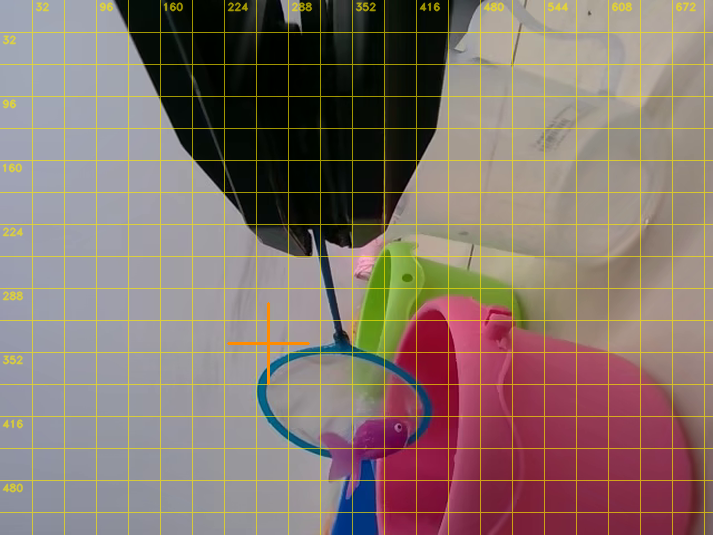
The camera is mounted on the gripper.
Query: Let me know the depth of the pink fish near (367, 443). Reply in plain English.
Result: The camera is 7.4 inches from the pink fish near (367, 443).
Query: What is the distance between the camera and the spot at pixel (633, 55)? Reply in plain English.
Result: Around 9.1 inches.
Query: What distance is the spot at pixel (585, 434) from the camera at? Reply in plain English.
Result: Close to 5.4 inches.
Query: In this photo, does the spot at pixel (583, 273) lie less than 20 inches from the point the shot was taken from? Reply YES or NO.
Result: YES
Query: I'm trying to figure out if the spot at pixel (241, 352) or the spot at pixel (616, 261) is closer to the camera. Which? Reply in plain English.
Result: It looks like the spot at pixel (616, 261) is nearer.
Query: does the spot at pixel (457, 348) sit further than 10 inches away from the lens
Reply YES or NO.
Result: NO
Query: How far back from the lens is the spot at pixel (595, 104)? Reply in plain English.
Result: Somewhere near 8.5 inches.
